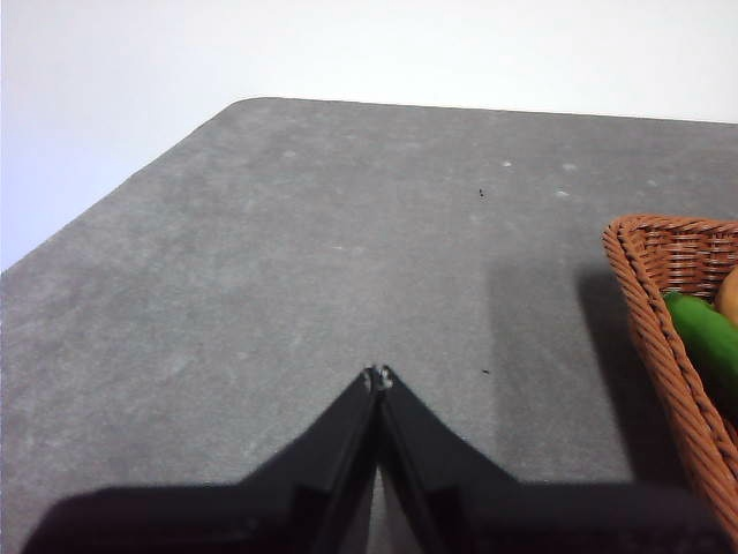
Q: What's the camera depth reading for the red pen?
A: I can't answer that: there isn't a red pen in the photo.
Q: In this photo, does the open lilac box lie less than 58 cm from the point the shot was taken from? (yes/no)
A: The camera can't see the open lilac box from here.
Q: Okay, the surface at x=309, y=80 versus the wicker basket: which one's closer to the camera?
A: the wicker basket
